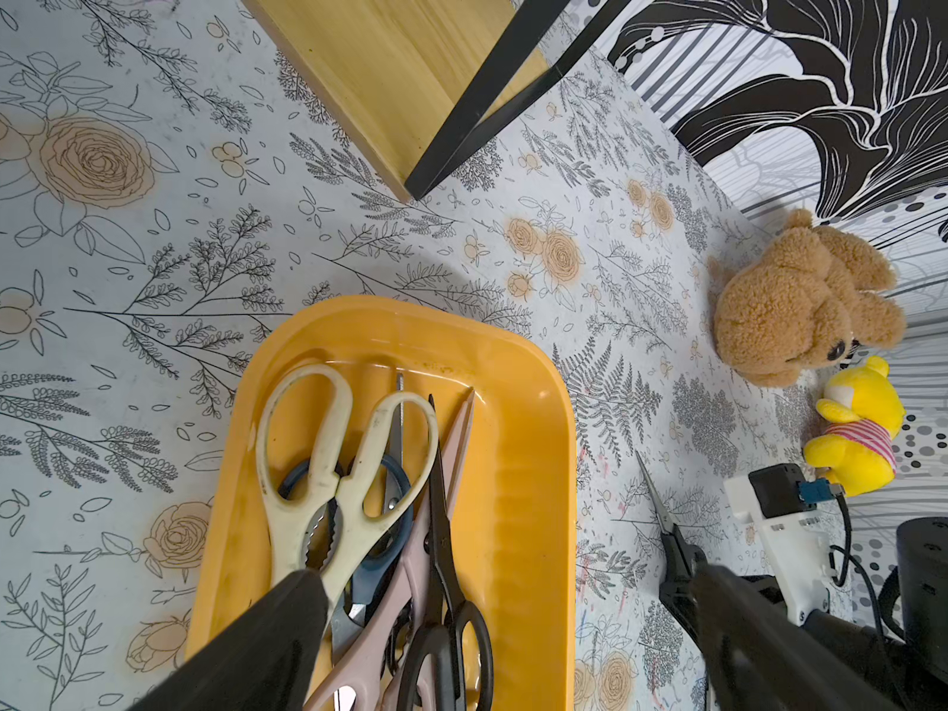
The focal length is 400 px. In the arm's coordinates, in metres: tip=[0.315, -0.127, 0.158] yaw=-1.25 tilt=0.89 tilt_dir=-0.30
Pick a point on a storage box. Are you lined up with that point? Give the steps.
Storage box: pixel (534, 469)
Spot straight below the gripper: (355, 518)
Error right in the picture ≈ 0.101 m
Error up in the picture ≈ 0.018 m
Picture right, in the arm's axes = (cos(yaw), sin(yaw)) = (cos(-1.25), sin(-1.25)) = (0.315, -0.949)
Picture up, in the arm's axes = (-sin(yaw), cos(yaw)) = (0.949, 0.315)
Move = error right · picture right + error up · picture up = 0.101 · (0.315, -0.949) + 0.018 · (0.949, 0.315) = (0.049, -0.090) m
Target = tip + move = (0.315, -0.127) + (0.049, -0.090) = (0.364, -0.217) m
Length of the move = √(0.049² + (-0.090)²) = 0.102 m
Lined up (within 0.02 m)? 0.102 ≥ 0.02, so no
